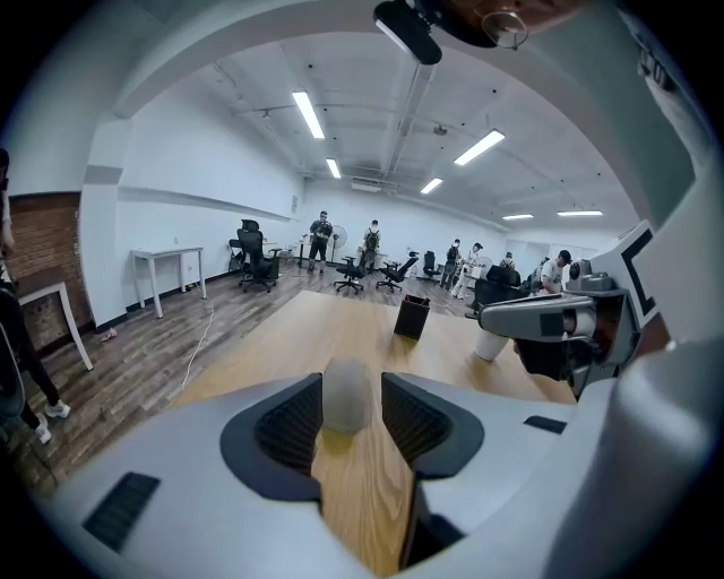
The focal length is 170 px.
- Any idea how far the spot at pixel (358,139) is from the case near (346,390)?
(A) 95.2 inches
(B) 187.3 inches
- (B)
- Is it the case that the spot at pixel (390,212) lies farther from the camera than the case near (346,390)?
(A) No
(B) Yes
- (B)
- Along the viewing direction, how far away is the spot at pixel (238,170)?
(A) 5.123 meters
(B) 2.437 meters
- (B)
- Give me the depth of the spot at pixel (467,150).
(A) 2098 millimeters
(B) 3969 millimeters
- (A)
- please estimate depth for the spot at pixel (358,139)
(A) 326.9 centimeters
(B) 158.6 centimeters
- (A)
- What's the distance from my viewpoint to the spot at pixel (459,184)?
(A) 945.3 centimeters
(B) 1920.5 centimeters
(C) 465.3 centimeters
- (C)
